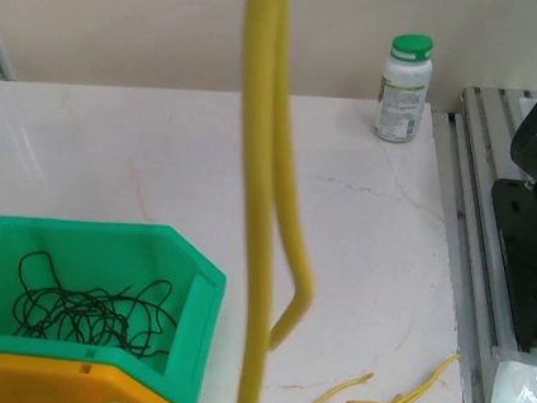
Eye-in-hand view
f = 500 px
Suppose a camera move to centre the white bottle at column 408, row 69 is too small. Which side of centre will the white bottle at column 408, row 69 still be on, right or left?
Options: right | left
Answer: right
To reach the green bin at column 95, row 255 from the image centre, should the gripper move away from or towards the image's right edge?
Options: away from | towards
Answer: away from
